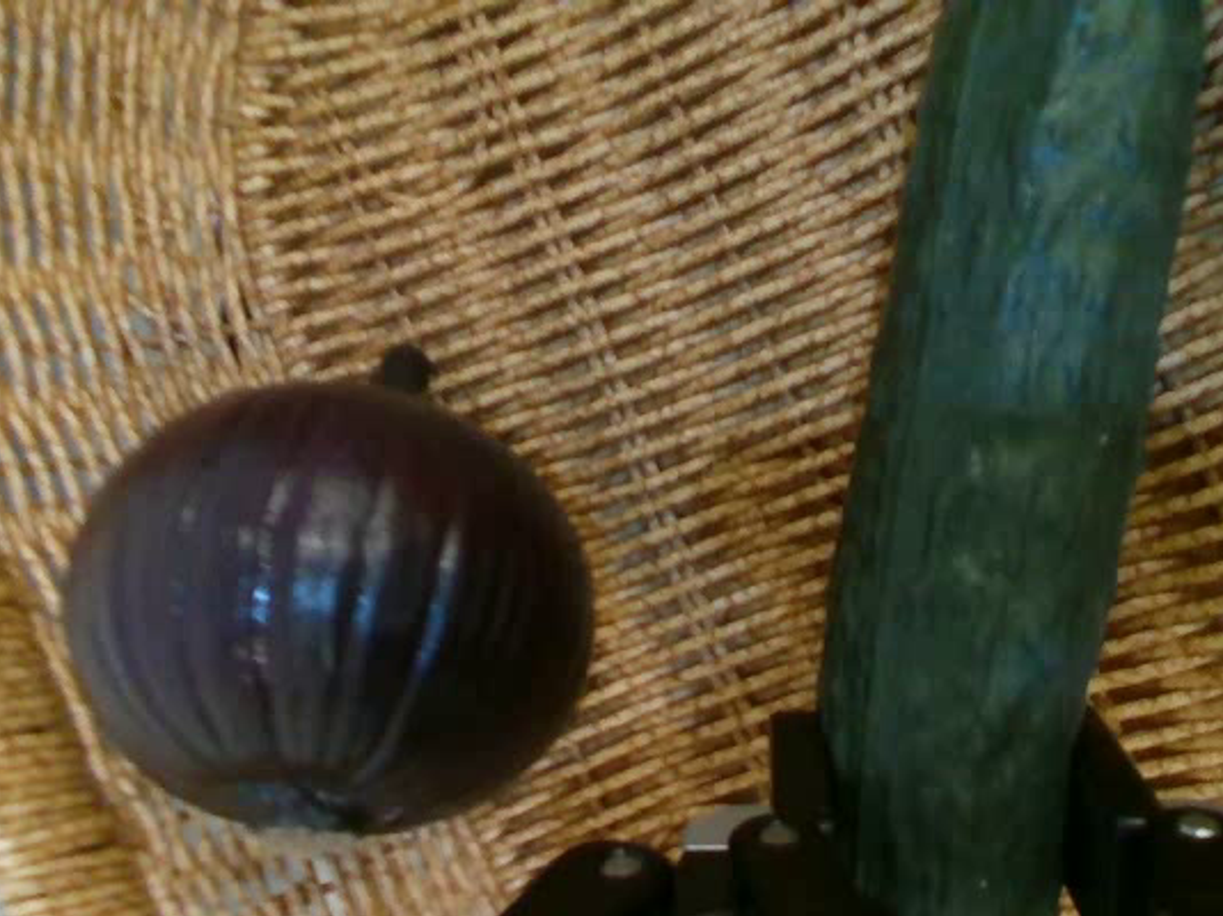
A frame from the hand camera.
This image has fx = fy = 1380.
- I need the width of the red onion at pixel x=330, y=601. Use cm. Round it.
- About 8 centimetres.
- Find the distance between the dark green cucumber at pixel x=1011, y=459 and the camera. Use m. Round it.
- About 0.18 metres.
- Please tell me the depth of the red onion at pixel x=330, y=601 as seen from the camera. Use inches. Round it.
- About 8 inches.
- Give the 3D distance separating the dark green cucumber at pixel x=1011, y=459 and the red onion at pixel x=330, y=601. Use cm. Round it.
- About 9 centimetres.
